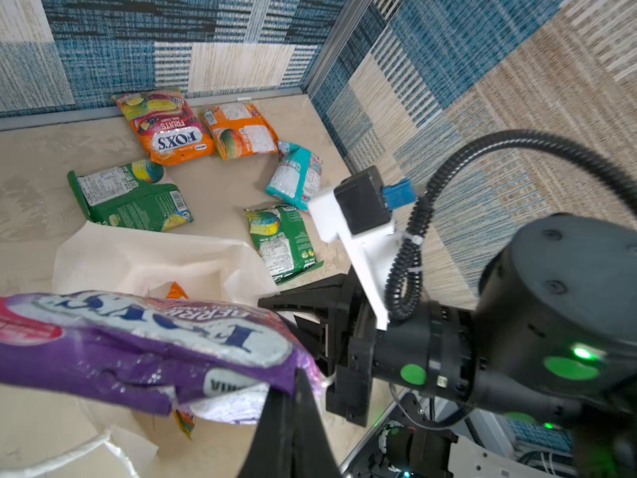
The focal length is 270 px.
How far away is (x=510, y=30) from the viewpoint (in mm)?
453

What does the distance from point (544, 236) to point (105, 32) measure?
58.3 centimetres

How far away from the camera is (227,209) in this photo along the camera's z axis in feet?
1.695

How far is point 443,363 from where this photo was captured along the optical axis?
0.176m

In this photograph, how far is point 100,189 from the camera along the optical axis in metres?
0.387

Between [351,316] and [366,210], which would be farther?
[351,316]

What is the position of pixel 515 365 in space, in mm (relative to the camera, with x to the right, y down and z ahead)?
(94, 57, 142)

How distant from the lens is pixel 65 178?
15.30 inches

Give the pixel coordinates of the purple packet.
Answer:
(108, 351)

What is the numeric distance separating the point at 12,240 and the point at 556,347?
0.573m

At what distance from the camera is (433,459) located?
414 millimetres

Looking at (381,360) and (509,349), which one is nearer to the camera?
(509,349)

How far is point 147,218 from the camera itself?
16.27 inches

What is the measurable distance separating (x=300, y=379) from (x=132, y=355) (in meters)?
0.054

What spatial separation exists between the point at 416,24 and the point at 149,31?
19.65 inches

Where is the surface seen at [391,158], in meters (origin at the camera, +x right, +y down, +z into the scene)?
(0.177, -0.189, 0.684)

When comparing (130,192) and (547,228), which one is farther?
(130,192)

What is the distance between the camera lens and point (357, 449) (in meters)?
0.503
